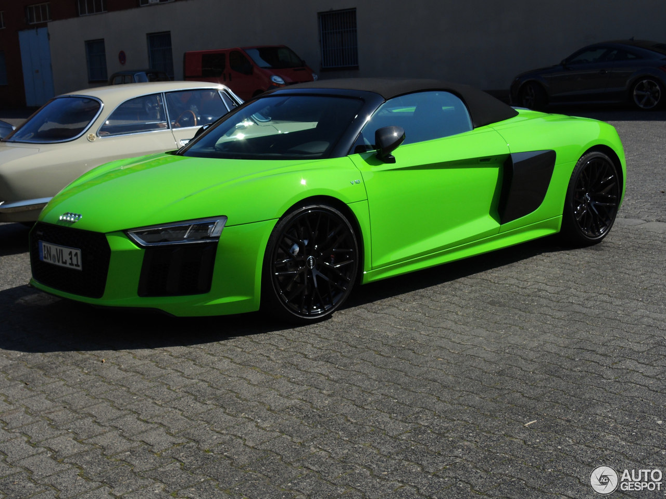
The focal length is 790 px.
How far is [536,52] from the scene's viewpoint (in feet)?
70.3

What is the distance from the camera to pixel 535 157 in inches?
232

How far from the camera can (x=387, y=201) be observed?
202 inches

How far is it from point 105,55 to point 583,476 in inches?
1357

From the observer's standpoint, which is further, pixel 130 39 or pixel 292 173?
pixel 130 39

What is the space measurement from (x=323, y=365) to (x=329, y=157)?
4.85ft

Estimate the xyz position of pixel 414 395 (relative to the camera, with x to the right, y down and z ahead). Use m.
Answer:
(0.39, 0.70, 3.80)

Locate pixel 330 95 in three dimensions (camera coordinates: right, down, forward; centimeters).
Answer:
(-1, -108, 558)

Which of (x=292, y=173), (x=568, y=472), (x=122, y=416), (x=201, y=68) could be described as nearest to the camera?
(x=568, y=472)

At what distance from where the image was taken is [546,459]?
3.17 m

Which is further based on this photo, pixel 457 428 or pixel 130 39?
pixel 130 39

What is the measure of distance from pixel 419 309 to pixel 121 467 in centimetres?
244

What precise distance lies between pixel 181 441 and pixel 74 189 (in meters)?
2.44

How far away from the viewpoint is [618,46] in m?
16.7

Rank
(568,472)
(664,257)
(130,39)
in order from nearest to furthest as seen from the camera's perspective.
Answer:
(568,472)
(664,257)
(130,39)

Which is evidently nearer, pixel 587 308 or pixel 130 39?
pixel 587 308

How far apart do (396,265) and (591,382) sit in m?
1.69

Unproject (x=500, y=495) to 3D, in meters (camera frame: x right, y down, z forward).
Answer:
(0.62, 0.91, 2.92)

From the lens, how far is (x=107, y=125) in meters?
7.73

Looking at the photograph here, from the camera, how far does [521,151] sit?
19.2 ft

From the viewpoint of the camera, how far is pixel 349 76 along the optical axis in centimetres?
2603

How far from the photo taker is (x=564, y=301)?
5180 mm

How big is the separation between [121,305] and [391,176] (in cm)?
189
